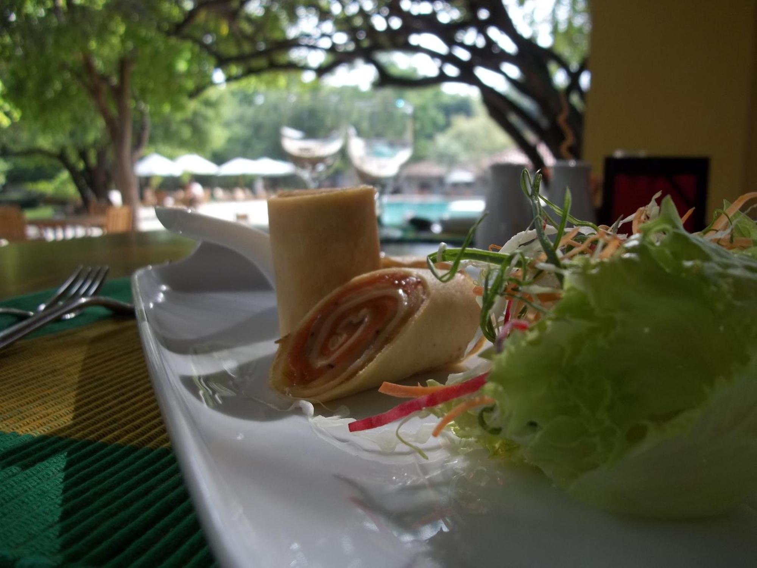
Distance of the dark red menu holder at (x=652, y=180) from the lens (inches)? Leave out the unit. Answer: 28.0
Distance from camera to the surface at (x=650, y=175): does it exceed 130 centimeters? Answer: No.
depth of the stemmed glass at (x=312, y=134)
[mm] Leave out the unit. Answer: 886
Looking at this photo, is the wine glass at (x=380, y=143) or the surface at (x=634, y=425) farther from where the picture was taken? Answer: wine glass at (x=380, y=143)
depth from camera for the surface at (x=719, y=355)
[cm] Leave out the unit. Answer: 34.0
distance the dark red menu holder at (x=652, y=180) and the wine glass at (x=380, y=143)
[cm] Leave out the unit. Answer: 29.6
